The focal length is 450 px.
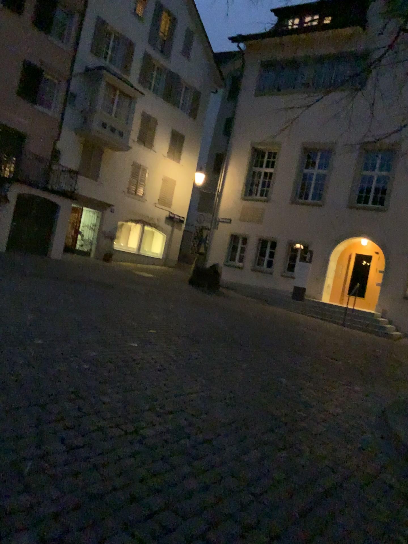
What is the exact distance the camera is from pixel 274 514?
2391mm

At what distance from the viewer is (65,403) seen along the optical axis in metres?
3.33

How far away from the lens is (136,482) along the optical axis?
2.42 metres

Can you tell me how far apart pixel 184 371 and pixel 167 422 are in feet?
5.16

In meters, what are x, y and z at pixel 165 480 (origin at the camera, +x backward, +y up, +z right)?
(-2.50, -1.19, -0.21)

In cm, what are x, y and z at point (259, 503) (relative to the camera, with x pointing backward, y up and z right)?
(-247, -130, 31)

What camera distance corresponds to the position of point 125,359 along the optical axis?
492 centimetres

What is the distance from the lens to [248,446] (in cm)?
324

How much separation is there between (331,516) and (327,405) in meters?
2.40

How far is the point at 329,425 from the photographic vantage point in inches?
163

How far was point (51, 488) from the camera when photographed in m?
2.20

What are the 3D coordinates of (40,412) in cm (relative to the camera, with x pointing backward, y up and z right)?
(-309, -100, -112)

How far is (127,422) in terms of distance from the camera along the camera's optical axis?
3.22 meters

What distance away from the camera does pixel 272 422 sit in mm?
3869
